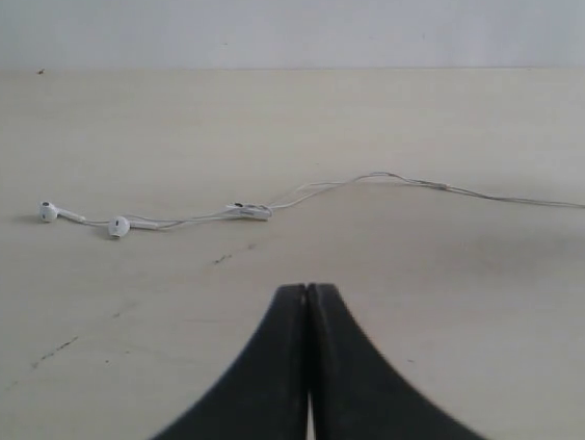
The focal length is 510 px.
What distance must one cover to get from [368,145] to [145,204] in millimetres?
224

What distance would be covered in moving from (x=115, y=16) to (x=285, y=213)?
364 mm

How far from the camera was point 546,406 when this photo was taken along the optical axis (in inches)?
11.60

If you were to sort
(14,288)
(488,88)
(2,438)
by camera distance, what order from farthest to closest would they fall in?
1. (488,88)
2. (14,288)
3. (2,438)

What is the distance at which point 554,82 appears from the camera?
2.105 ft

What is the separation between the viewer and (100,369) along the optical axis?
1.013 ft

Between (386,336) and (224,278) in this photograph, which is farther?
(224,278)

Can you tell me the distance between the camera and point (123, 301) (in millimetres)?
349

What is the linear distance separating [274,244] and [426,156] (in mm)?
196

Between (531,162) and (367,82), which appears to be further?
(367,82)

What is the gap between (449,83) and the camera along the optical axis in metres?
0.635

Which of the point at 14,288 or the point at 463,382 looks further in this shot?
the point at 14,288

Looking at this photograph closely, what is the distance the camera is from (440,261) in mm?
382

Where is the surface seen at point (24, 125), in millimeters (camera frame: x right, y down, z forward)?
(-276, -98, 530)

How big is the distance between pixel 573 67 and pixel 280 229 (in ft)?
1.716

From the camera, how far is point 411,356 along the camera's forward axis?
1.044 ft

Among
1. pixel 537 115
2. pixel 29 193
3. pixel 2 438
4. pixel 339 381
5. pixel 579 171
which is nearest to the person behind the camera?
pixel 339 381

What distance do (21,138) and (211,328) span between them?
317 millimetres

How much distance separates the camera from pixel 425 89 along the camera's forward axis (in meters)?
0.617

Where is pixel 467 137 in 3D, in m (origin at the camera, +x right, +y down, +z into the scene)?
(0.182, -0.086, 0.528)

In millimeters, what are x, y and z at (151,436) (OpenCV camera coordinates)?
(-74, 112, 279)

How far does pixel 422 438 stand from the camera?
0.063 m

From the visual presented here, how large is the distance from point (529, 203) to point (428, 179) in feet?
0.284
